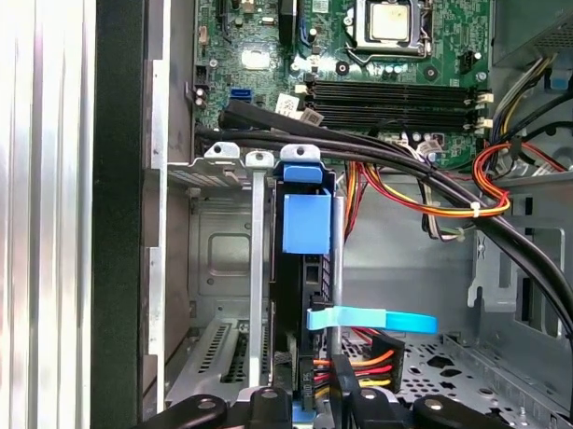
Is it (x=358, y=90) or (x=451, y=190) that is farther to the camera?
(x=358, y=90)

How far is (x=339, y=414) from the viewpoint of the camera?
114 millimetres

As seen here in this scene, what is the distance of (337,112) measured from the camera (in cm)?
29.7

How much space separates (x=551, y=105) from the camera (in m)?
0.287

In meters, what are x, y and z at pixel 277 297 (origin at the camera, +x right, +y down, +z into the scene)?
(-0.004, 0.038, 0.166)

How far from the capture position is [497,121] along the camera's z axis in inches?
11.85

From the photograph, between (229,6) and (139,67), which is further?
(229,6)

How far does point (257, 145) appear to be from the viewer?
23.7 cm

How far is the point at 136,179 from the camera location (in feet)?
0.470

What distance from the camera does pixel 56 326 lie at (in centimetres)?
31.3

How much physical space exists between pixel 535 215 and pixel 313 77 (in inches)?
7.38

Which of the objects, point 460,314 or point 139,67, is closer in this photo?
point 139,67

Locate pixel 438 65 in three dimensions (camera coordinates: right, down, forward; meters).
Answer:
(0.127, -0.125, 0.307)

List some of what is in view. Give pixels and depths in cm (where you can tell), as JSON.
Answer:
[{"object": "coloured power lead", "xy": [373, 371], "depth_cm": 16.5}, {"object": "disk", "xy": [302, 301], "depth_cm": 16.6}, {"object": "blue data cable", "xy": [370, 319]}]

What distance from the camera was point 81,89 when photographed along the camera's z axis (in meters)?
0.312

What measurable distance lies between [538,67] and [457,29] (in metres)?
0.071

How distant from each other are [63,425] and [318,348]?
28.5 cm

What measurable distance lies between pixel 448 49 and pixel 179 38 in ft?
0.711
